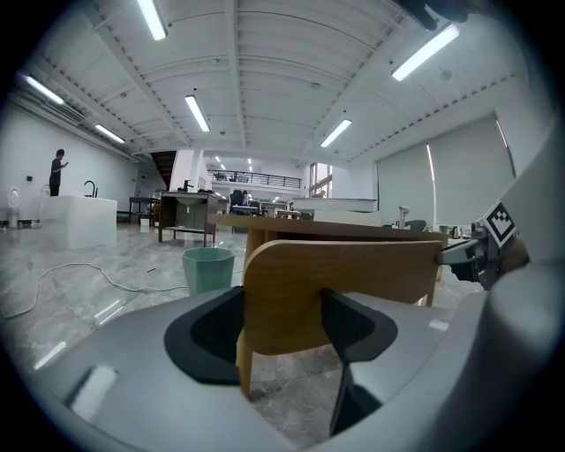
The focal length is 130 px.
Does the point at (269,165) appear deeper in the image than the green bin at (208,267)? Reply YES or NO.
YES.
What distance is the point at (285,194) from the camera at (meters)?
About 6.02 m.
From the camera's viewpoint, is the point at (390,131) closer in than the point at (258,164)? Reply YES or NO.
YES.
